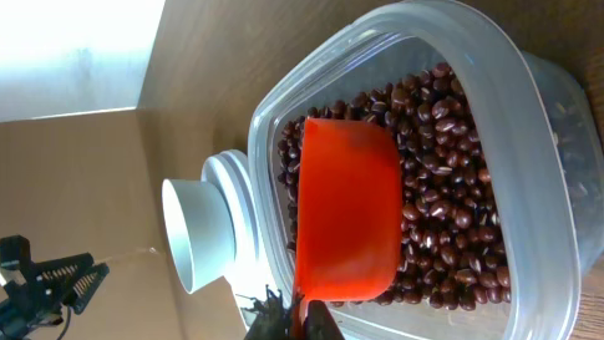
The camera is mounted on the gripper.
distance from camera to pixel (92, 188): 109.0cm
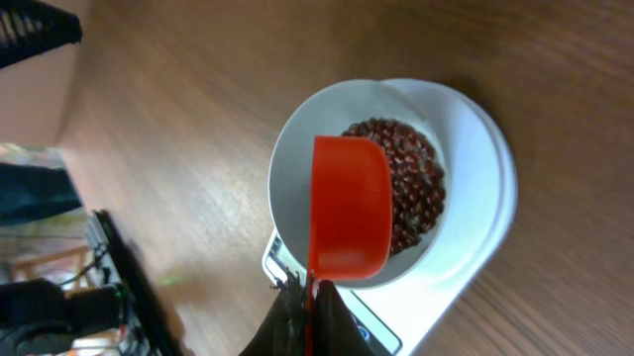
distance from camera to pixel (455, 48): 23.3cm
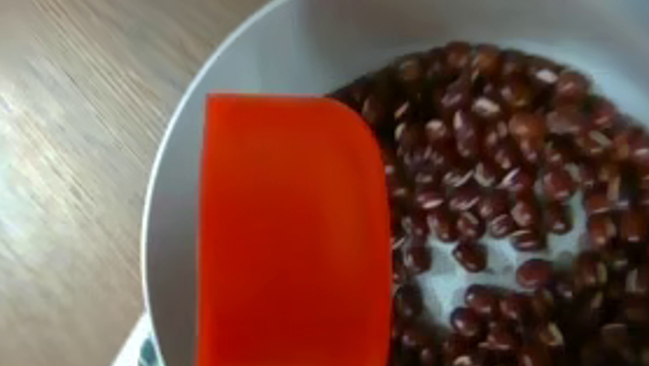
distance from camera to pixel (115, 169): 28.9cm
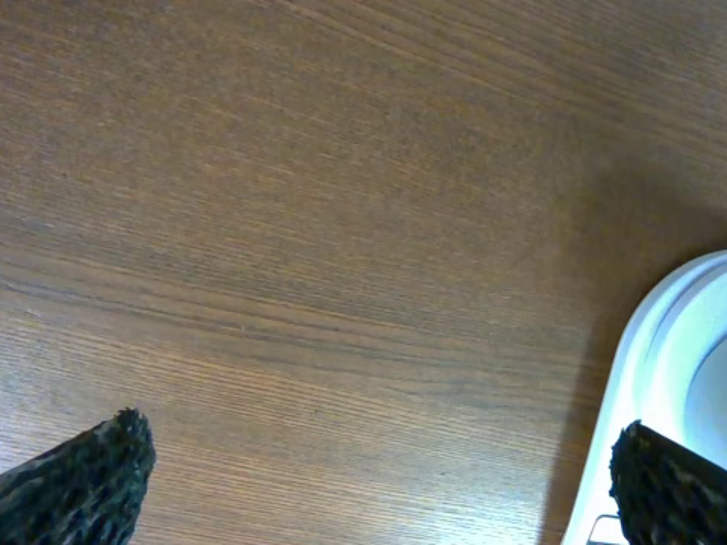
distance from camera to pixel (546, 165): 26.5cm
